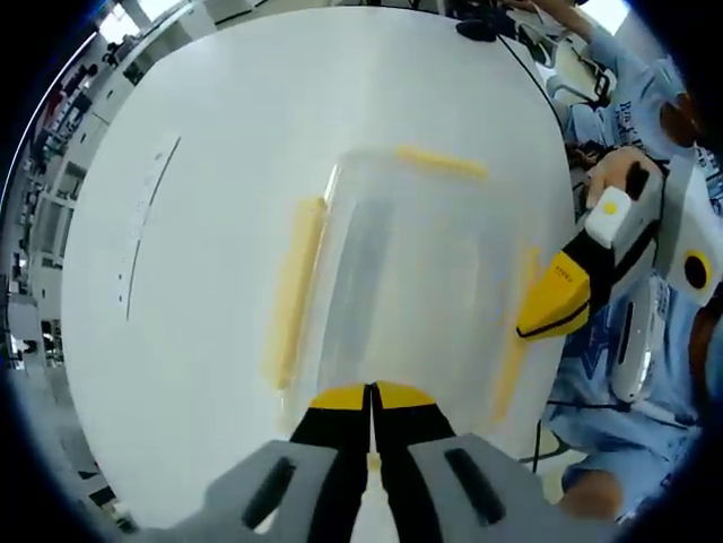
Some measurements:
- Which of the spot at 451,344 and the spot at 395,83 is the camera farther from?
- The spot at 395,83.
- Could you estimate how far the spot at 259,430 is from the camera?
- Approx. 190 millimetres.
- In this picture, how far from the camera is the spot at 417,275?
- Approx. 203 millimetres.
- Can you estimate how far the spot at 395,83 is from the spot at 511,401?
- Approx. 390 millimetres.
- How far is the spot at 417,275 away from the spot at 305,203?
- Approx. 123 millimetres.
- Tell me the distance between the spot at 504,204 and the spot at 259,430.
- Approx. 347 millimetres.
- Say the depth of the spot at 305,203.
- Approx. 216 millimetres.
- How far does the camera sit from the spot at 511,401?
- Approx. 184 millimetres.
